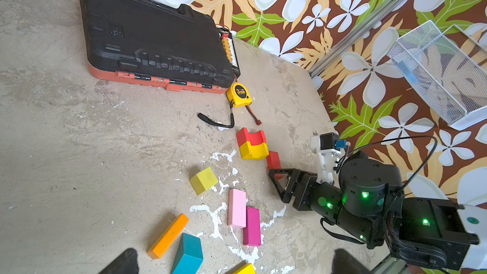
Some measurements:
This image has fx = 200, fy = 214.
Suppose the orange bar seen at 170,234 gets towed away from the pink bar seen at 252,235. Which side of the orange bar seen at 170,234 is at the back, left or right?
Right.
If the orange bar seen at 170,234 slid into the pink bar seen at 252,235, which way would the pink bar seen at 252,235 get knocked from the camera's view, right or left?
Right.
If a vertical line through the gripper splits the frame and I delete the piece lacking the teal block seen at 188,260, is it the left or right piece that gets deleted?
Right.
From the camera's point of view, which way should the gripper move to get away from the teal block seen at 188,260, left or right?
Right.
